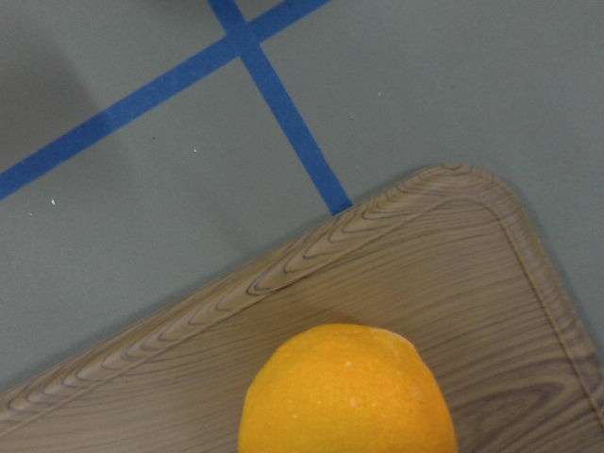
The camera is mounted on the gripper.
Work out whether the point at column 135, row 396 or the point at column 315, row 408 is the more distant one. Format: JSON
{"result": "point at column 135, row 396"}
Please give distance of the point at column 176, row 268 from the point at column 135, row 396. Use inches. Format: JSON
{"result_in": 2.2}
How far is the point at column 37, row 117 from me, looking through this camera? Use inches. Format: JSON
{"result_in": 7.4}
